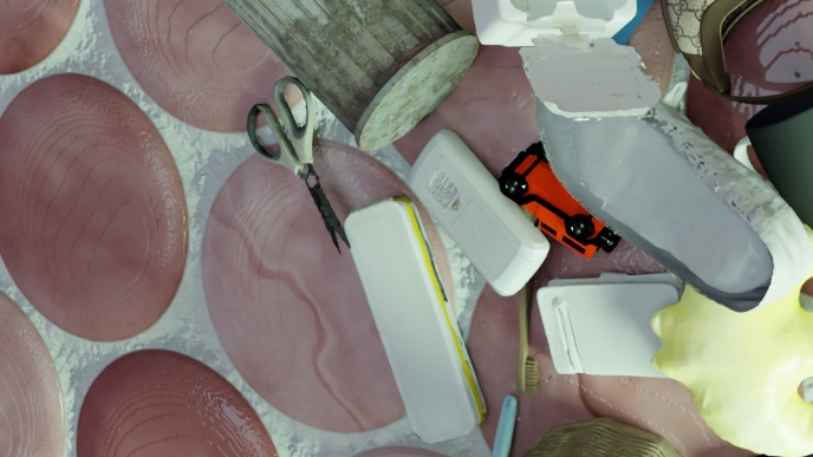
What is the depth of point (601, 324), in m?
0.816
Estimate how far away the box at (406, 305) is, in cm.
91.2
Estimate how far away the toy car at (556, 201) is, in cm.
81.8
